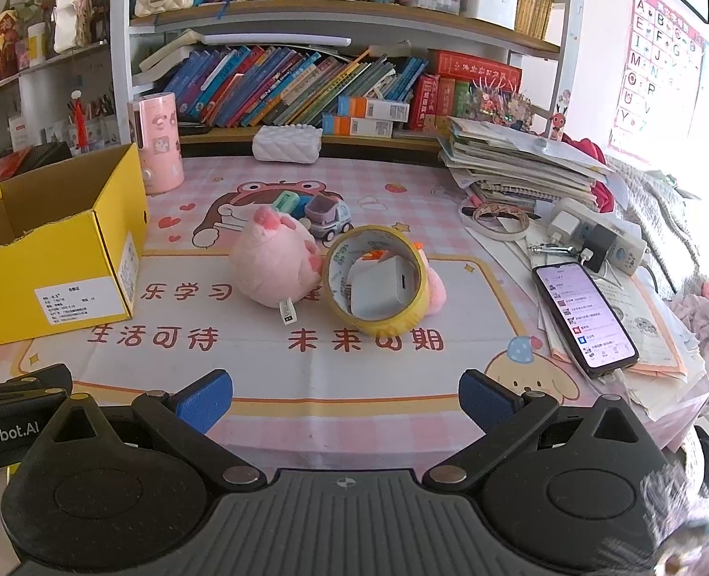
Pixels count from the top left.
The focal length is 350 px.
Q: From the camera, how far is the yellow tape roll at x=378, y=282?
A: Estimated at 29.4 centimeters.
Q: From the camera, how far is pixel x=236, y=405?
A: Estimated at 23.6 centimeters.
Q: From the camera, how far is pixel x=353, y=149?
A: Estimated at 68.7 centimeters.
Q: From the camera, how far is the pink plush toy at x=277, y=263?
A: Estimated at 27.9 centimeters.
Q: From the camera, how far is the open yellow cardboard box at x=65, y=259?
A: Estimated at 22.0 centimeters.
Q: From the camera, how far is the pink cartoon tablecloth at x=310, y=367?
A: Estimated at 27.0 centimeters.
